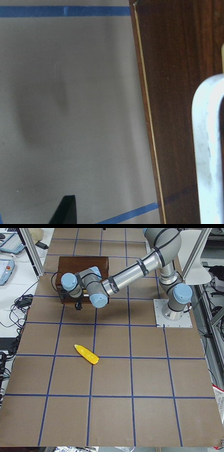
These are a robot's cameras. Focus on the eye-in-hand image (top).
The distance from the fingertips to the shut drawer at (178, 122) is 8 cm.
